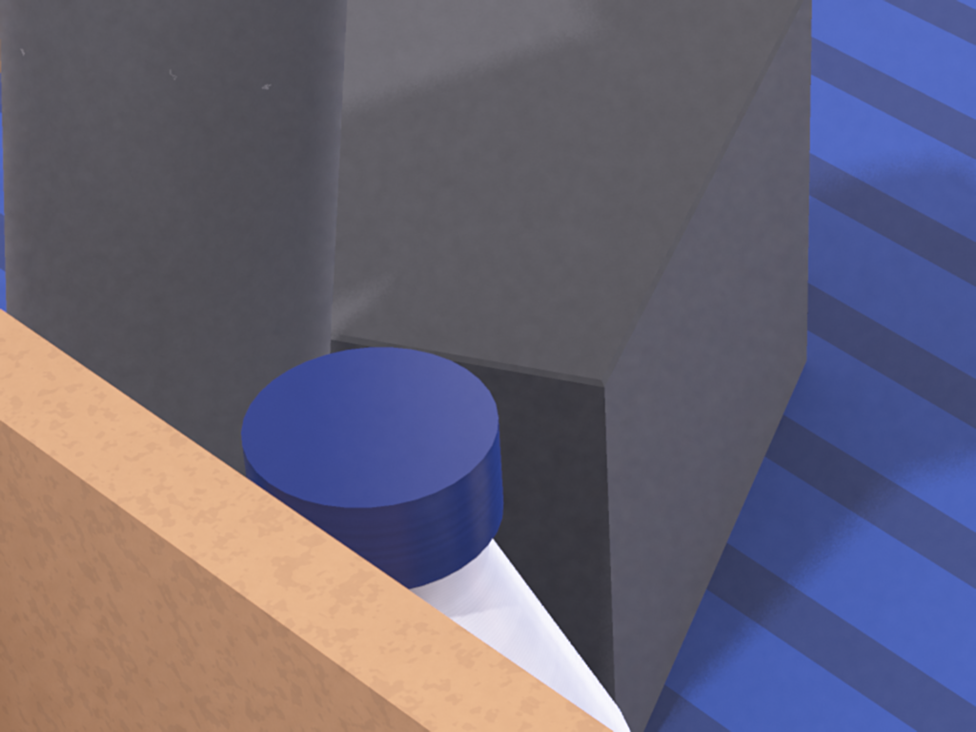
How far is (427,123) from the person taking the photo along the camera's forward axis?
0.595 meters

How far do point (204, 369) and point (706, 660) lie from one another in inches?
8.20

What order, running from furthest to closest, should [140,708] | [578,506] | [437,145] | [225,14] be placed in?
1. [437,145]
2. [578,506]
3. [225,14]
4. [140,708]

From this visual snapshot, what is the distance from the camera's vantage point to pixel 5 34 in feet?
1.368

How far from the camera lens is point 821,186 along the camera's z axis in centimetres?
74.0

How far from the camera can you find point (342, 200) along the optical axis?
57.6cm

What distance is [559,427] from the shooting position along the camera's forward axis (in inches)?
21.21

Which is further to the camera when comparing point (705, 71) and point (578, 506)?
point (705, 71)

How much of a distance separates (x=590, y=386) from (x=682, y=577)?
0.088 m

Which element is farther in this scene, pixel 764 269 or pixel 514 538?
pixel 764 269

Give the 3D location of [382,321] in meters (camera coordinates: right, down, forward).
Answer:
(-0.018, -0.008, 0.546)

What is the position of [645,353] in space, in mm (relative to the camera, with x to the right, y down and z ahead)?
(27, -2, 552)

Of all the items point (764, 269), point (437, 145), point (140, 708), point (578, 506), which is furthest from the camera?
point (764, 269)

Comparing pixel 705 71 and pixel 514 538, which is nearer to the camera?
pixel 514 538

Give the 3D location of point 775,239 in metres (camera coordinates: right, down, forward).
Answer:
(0.057, -0.025, 0.637)

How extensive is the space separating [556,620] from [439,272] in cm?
6.5

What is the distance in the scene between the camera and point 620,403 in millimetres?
541

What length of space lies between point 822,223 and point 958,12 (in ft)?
0.323

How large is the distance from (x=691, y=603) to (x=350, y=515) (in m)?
0.266

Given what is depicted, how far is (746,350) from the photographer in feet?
2.062

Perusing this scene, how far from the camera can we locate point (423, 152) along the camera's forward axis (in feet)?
1.927

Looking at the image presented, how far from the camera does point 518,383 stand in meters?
0.536
